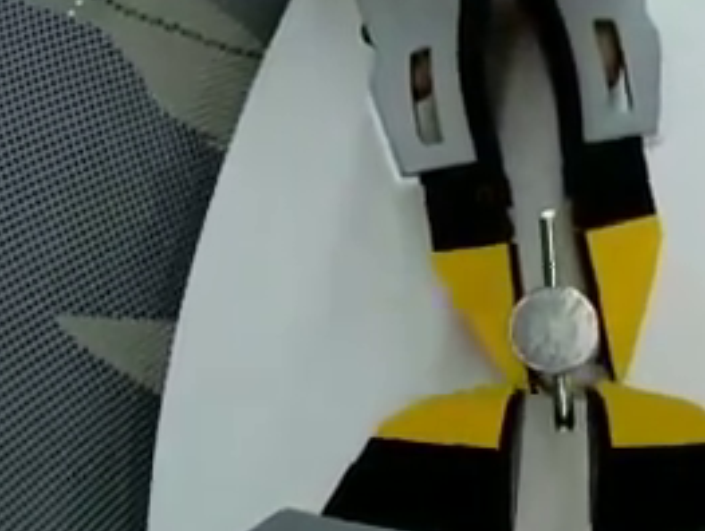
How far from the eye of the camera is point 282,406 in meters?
0.205

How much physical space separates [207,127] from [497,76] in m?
0.172

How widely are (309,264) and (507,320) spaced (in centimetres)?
9.1

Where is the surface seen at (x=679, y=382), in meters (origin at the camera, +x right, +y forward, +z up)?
(0.097, 0.152, -0.041)

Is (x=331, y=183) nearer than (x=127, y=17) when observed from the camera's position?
Yes

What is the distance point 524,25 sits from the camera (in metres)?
0.212

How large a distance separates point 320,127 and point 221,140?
104 millimetres

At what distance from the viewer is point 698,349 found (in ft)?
0.499

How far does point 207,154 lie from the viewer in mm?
312

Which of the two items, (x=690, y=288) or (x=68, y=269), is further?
(x=68, y=269)

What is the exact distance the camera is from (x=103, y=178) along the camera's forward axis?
0.869 ft

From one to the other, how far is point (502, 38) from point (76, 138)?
0.207 m

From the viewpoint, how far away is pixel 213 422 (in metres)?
0.215

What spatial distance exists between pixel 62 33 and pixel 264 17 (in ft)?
0.389

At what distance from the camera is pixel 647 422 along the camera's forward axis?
0.091 metres

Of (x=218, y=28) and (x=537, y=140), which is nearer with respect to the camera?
(x=537, y=140)

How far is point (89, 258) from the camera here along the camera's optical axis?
0.865 feet

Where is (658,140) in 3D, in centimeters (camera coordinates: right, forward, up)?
(10.7, 17.5, 4.2)

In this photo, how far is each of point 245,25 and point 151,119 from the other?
0.076 metres

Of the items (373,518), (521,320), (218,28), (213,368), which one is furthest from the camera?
(218,28)

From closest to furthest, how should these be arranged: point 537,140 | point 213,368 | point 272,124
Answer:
point 537,140, point 213,368, point 272,124

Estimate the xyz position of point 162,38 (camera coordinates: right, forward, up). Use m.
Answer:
(-0.108, 0.275, 0.111)

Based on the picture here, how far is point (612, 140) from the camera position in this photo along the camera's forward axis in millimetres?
132
